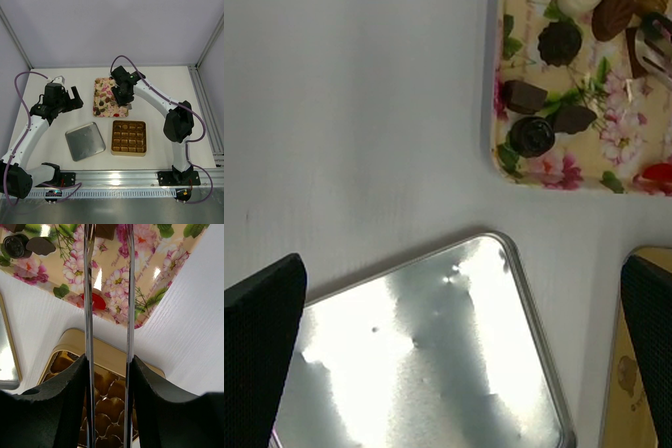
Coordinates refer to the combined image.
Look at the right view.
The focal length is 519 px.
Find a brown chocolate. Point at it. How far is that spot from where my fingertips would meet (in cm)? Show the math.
Where the fingertips would meet: pixel (462, 270), depth ≈ 14.9 cm
Brown chocolate: pixel (616, 12), depth ≈ 34.7 cm
Forward = object depth - fingertip depth = 34.7 - 14.9 = 19.8 cm
Right of the fingertips ≈ 9.9 cm
Down from the fingertips ≈ -14.9 cm
Distance = √(forward² + right² + down²) = √(19.8² + 9.9² + (-14.9)²) = 26.7 cm
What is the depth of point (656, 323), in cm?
12.2
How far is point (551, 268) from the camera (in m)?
0.36
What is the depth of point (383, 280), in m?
0.32
